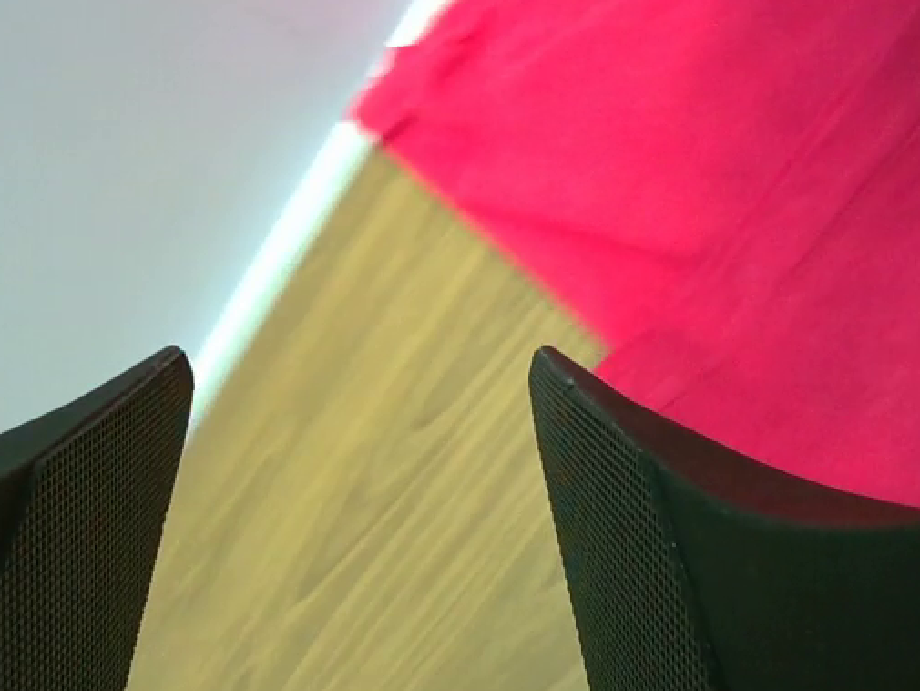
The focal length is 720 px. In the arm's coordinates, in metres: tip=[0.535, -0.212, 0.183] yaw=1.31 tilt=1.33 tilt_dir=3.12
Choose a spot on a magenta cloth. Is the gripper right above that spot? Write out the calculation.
Magenta cloth: at (700, 115)
Where the gripper would land: (673, 436)
Offset right in the picture ≈ 0.033 m
Offset up in the picture ≈ 0.113 m
Picture right, in the arm's axes = (cos(yaw), sin(yaw)) = (cos(1.31), sin(1.31)) = (0.258, 0.966)
Picture up, in the arm's axes = (-sin(yaw), cos(yaw)) = (-0.966, 0.258)
Move = offset right × picture right + offset up × picture up = 0.033 × (0.258, 0.966) + 0.113 × (-0.966, 0.258) = (-0.101, 0.061) m
Goal = tip + move = (0.535, -0.212) + (-0.101, 0.061) = (0.434, -0.151) m
Distance to move = √((-0.101)² + 0.061²) = 0.118 m
Lined up (within 0.02 m)? 0.118 ≥ 0.02, so no
